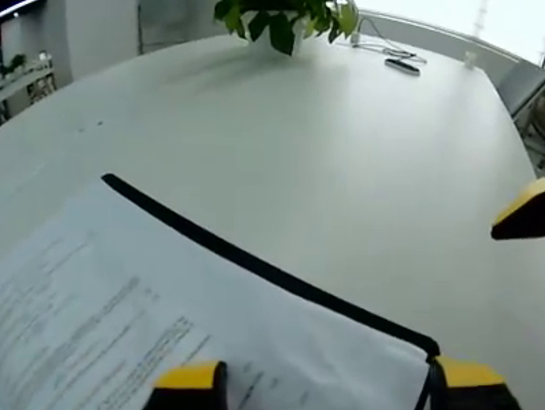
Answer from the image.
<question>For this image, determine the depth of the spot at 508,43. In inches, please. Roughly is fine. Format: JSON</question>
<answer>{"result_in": 52}</answer>
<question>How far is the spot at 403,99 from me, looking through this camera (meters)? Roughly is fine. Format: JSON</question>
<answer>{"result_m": 0.45}</answer>
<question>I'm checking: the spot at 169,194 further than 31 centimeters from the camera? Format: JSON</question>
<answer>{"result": false}</answer>
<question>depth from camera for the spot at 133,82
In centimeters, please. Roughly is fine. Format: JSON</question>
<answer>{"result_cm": 56}</answer>
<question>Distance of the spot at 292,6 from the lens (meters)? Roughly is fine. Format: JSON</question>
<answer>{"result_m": 0.53}</answer>
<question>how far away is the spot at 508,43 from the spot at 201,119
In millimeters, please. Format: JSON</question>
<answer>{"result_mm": 2258}</answer>
